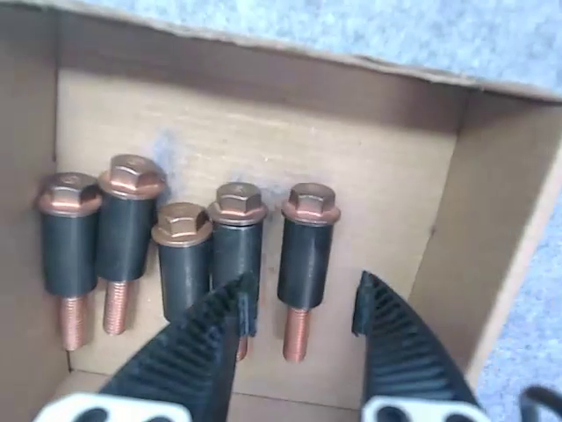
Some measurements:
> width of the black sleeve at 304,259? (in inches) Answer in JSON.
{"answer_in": 0.7}
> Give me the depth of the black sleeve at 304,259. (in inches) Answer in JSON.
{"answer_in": 5.4}
